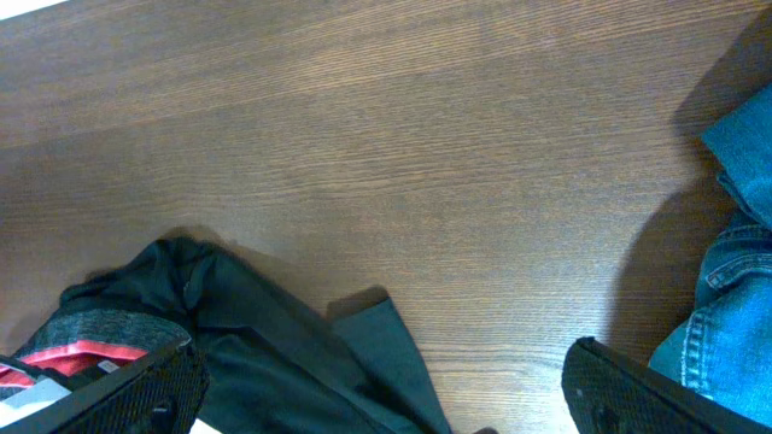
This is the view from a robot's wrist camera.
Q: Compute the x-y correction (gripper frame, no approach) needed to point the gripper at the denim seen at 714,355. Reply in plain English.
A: To line the gripper up with the denim seen at 714,355 in its own frame, it should move 214 millimeters right and 115 millimeters down.
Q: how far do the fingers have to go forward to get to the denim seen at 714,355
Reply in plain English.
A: Moving straight along its axis, the tool tip reaches the level of the denim seen at 714,355 after 121 millimeters.
